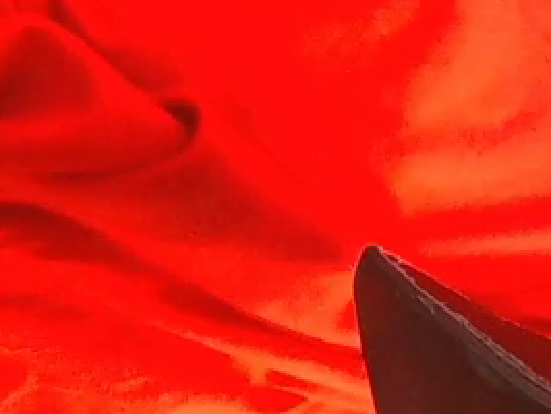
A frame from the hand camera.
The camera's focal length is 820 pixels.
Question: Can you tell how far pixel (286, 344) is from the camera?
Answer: The range from the camera to pixel (286, 344) is 18.7 centimeters.

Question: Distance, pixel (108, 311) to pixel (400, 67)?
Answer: Pixel (108, 311) and pixel (400, 67) are 7.7 centimeters apart.

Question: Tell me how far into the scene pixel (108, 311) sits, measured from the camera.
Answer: The depth of pixel (108, 311) is 16.7 centimeters.

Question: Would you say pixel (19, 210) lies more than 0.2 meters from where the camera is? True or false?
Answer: false

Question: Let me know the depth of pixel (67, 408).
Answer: Pixel (67, 408) sits 17.8 centimeters from the camera.

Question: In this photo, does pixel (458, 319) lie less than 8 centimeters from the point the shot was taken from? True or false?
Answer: false

